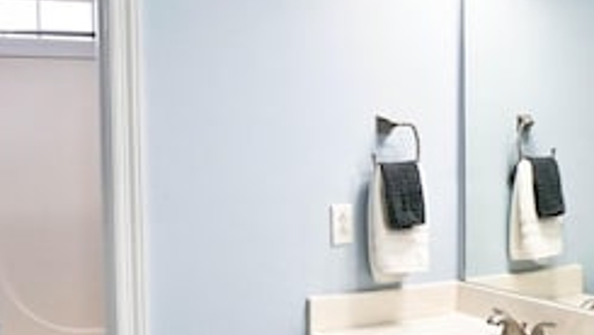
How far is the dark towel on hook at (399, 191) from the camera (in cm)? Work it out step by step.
Opposite edges: (398, 161), (406, 230)
Actual size ≈ 20.5 cm
Apparent size = sqrt((406 - 398)^2 + (230 - 161)^2) = 69 px
Focal length ≈ 730 px
Distance = focal length * actual size / apparent size = 730 * 20.5 / 69 = 216.9 cm
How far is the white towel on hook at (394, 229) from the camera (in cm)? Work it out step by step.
Opposite edges: (393, 161), (401, 282)
Actual size ≈ 35.8 cm
Apparent size = sqrt((401 - 393)^2 + (282 - 161)^2) = 121 px
Distance = focal length * actual size / apparent size = 730 * 35.8 / 121 = 216.0 cm
